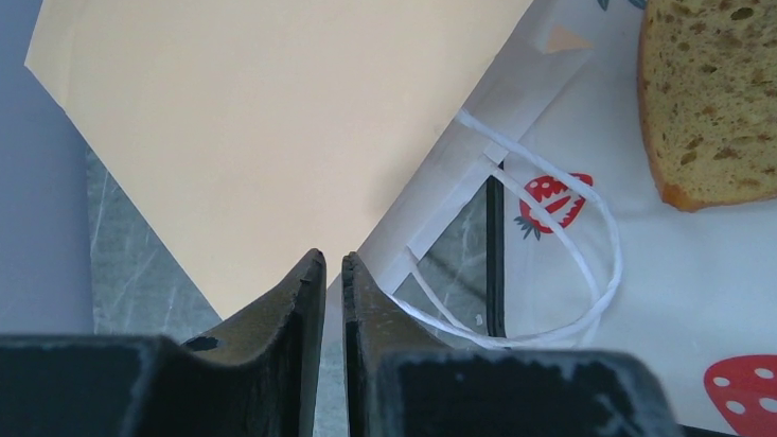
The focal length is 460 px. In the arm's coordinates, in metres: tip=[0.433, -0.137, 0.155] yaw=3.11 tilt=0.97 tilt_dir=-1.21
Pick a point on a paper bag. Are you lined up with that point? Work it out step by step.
Paper bag: pixel (701, 314)
Where the gripper would land if lowered vertically: (461, 229)
Offset right in the image ~ 0.118 m
Offset up in the image ~ -0.034 m
Image right, in the arm's axes = (cos(yaw), sin(yaw)) = (cos(3.11), sin(3.11)) = (-1.000, 0.032)
Image up, in the arm's axes = (-sin(yaw), cos(yaw)) = (-0.032, -1.000)
Move = offset right * image right + offset up * image up = 0.118 * (-1.000, 0.032) + (-0.034) * (-0.032, -1.000) = (-0.117, 0.038) m
Target = tip + move = (0.433, -0.137) + (-0.117, 0.038) = (0.316, -0.099) m
Distance to move = sqrt((-0.117)**2 + 0.038**2) = 0.123 m
Lined up (within 0.02 m)? 0.123 >= 0.02, so no
